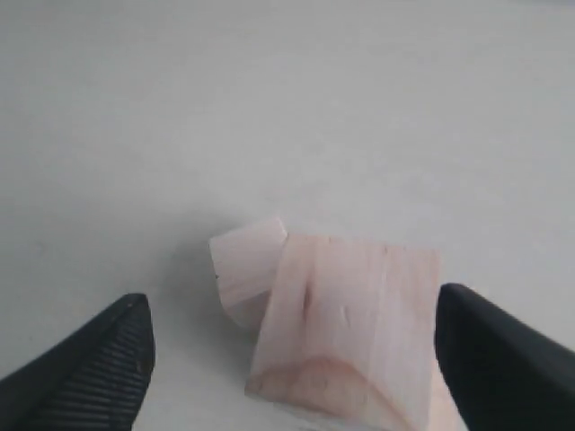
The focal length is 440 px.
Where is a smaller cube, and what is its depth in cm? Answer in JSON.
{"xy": [244, 265], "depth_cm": 26.8}
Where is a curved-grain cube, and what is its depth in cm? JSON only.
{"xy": [347, 324], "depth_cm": 14.9}
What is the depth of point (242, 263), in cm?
26.9
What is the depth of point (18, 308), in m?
0.346
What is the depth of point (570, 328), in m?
0.261
